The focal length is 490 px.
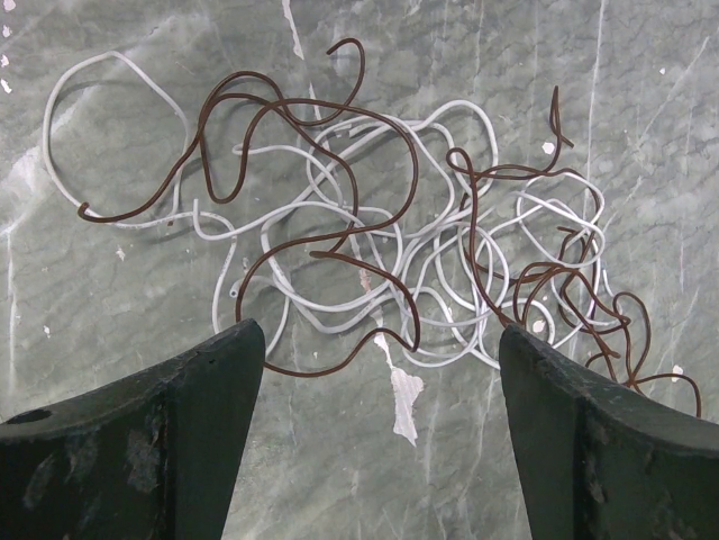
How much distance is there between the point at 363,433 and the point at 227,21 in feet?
0.619

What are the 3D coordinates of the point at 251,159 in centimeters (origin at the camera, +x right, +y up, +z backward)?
(-4.5, 4.7, -21.0)

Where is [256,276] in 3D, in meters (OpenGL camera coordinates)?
(-0.043, -0.003, -0.211)

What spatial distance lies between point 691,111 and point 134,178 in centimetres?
30.8

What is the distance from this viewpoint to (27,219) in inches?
7.42

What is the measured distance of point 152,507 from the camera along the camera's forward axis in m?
0.085

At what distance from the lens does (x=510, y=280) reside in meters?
0.244

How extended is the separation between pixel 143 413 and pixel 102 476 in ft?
0.040

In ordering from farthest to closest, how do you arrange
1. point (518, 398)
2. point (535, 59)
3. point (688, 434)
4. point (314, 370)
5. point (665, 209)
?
1. point (665, 209)
2. point (535, 59)
3. point (314, 370)
4. point (518, 398)
5. point (688, 434)

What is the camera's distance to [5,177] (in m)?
0.187

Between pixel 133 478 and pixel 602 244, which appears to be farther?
pixel 602 244

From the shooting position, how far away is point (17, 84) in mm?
187

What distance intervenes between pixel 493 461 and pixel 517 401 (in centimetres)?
14.2

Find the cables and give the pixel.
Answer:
[374,236]

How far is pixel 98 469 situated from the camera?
2.77 inches

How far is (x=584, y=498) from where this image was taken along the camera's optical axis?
0.251 ft

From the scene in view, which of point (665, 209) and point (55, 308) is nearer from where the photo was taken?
point (55, 308)

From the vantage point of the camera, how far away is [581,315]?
257mm
